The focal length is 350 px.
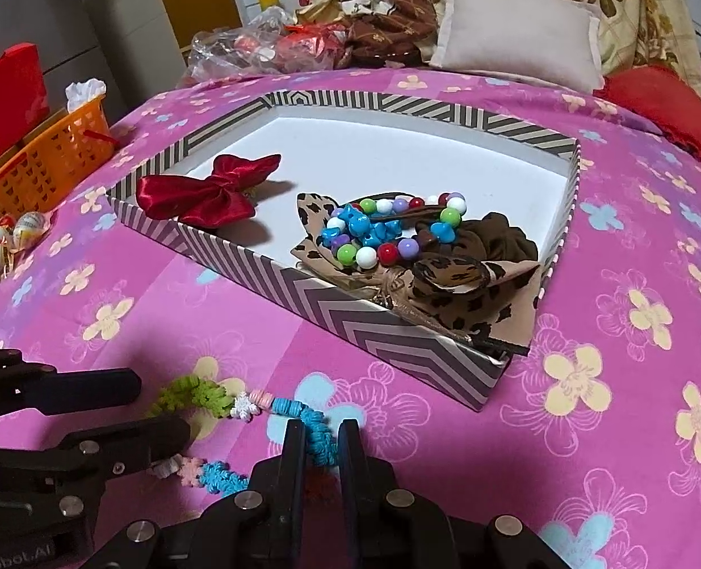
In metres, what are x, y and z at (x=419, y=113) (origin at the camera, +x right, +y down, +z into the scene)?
(0.065, -0.157, 0.289)

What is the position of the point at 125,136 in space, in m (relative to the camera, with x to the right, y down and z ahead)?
(-0.417, -0.310, 0.535)

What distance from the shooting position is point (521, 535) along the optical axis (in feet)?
0.183

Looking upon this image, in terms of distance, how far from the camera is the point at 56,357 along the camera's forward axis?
0.569 ft

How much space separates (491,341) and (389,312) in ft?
0.114

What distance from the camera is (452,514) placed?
0.323 ft

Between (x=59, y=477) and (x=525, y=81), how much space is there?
2.910ft

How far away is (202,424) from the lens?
0.132 m

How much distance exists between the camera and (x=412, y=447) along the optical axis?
118 mm

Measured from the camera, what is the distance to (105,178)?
406 mm

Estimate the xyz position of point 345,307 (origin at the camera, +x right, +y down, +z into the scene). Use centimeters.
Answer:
(-0.2, 0.8, 12.9)

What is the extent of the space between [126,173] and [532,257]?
47.8 cm

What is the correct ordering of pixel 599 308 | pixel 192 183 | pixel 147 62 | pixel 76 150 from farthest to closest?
pixel 147 62, pixel 76 150, pixel 192 183, pixel 599 308

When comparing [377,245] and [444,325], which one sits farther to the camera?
[377,245]

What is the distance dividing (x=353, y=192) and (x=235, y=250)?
0.368ft

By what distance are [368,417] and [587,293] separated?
13.7cm

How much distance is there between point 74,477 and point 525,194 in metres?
0.284

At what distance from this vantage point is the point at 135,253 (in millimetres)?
238

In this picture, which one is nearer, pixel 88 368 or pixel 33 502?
pixel 33 502

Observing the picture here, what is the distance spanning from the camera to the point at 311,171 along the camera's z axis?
0.893 feet

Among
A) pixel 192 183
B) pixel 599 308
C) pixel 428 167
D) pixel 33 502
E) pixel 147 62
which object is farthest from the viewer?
pixel 147 62

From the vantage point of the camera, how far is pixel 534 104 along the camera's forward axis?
35.0cm

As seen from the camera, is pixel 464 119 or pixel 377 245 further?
pixel 464 119
